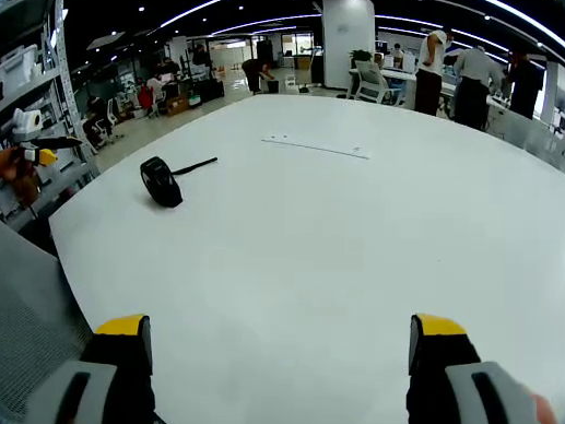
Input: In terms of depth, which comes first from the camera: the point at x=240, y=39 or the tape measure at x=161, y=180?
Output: The nearer one is the tape measure at x=161, y=180.
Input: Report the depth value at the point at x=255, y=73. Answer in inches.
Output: 170.9 inches.
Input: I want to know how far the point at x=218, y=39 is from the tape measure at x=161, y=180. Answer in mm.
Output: 6764 millimetres or so.
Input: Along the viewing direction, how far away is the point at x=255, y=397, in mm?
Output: Approximately 166 millimetres.
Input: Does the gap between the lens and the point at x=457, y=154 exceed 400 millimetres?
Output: yes
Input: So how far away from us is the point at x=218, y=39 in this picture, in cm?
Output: About 495.1 centimetres from the camera.
